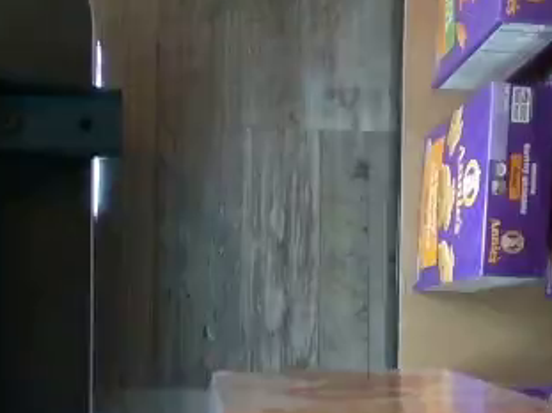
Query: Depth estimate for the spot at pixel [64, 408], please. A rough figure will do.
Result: It's 26 in away.
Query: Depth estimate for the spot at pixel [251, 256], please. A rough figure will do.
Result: It's 40 in away.
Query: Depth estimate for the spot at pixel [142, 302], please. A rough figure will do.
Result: It's 39 in away.
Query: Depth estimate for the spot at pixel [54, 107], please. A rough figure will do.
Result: It's 25 in away.
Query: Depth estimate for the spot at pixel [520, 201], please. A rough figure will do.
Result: It's 30 in away.
